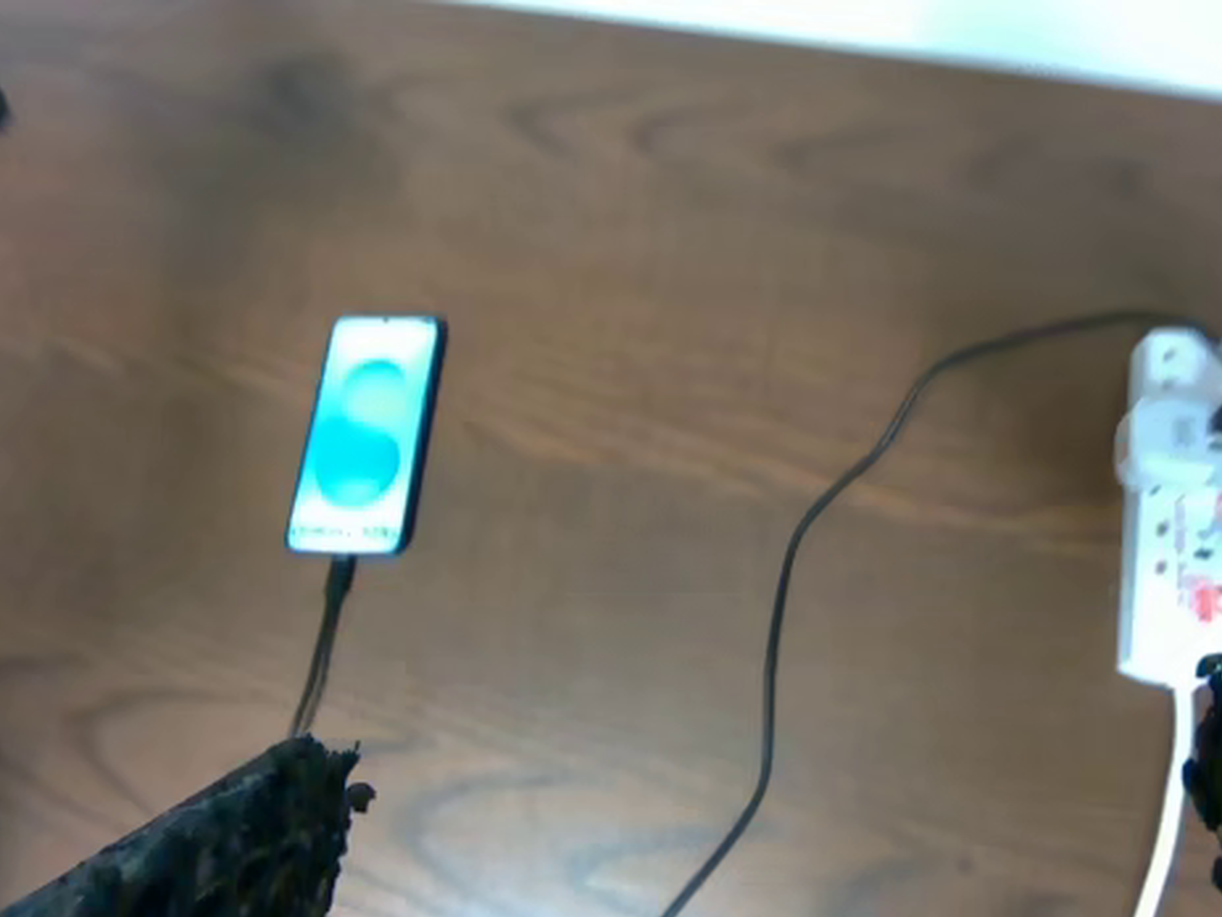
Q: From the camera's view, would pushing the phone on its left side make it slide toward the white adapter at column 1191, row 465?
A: yes
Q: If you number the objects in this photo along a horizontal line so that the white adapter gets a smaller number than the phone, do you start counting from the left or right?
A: right
